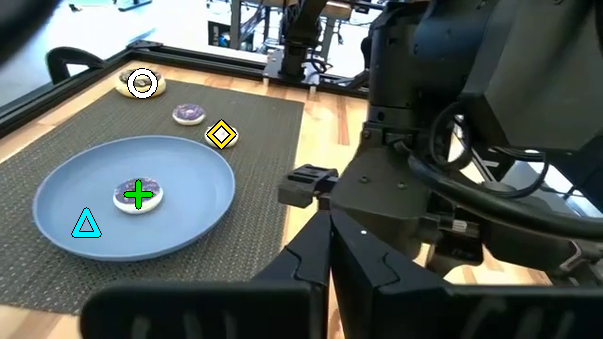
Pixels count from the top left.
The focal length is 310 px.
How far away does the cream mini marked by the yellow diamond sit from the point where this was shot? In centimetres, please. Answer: 50.3cm
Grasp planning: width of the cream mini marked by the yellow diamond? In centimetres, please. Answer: 5.4cm
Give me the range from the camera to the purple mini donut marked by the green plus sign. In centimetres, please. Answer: 35.6cm
